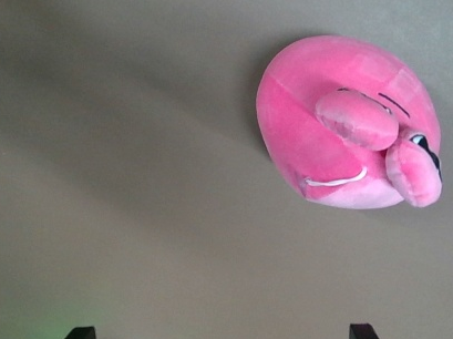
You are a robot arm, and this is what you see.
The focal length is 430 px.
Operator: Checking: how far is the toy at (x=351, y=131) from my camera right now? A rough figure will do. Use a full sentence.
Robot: Seen from the camera, the toy at (x=351, y=131) lies at a depth of 0.30 meters.
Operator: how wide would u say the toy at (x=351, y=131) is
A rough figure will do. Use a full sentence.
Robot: The real width of the toy at (x=351, y=131) is roughly 0.16 meters.
